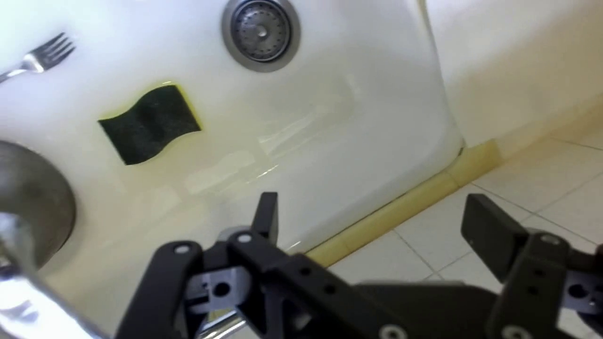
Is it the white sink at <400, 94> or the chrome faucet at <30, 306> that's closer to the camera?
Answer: the chrome faucet
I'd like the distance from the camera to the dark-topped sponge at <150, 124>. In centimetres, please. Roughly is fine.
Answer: I'd say 47cm.
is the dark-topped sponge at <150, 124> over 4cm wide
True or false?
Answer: true
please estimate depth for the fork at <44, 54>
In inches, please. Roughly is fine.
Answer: 17in.
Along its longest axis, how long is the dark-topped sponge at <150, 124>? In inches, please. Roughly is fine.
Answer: Probably 4in.
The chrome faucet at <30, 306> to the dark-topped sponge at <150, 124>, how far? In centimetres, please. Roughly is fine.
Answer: Roughly 35cm in a straight line.
